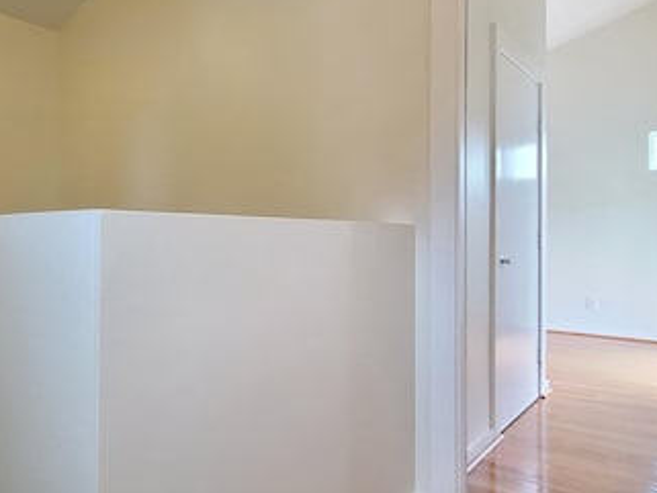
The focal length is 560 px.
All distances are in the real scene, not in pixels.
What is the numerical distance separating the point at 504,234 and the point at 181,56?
1.79 m

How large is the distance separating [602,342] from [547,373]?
160 cm

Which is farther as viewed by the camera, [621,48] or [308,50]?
[621,48]

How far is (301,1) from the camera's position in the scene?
2246 millimetres

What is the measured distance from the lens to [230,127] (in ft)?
7.96

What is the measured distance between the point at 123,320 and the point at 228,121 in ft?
5.14

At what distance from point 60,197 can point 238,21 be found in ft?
4.56

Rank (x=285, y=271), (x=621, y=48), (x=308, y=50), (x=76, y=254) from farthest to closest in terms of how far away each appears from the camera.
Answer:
(x=621, y=48) → (x=308, y=50) → (x=285, y=271) → (x=76, y=254)

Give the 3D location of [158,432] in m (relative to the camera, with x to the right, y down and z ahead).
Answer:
(-0.36, 0.39, 1.12)

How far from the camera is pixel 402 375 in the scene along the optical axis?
2.04 metres

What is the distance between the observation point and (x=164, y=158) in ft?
8.49

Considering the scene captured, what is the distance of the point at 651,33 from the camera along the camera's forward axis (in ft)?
17.9

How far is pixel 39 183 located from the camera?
2.76m

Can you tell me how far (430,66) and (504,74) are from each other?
102 centimetres

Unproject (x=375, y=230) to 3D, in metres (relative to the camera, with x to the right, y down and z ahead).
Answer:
(0.14, -0.05, 1.85)

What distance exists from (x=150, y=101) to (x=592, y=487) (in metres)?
2.51

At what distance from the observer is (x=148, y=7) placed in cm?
261

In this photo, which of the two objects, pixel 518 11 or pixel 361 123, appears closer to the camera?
pixel 361 123

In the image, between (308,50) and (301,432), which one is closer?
(301,432)

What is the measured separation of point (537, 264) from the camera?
362cm

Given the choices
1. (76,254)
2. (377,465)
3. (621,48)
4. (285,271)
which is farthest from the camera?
(621,48)

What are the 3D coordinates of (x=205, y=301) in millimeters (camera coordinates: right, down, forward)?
(-280, 124, 1220)

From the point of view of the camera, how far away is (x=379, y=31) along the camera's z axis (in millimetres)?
2114
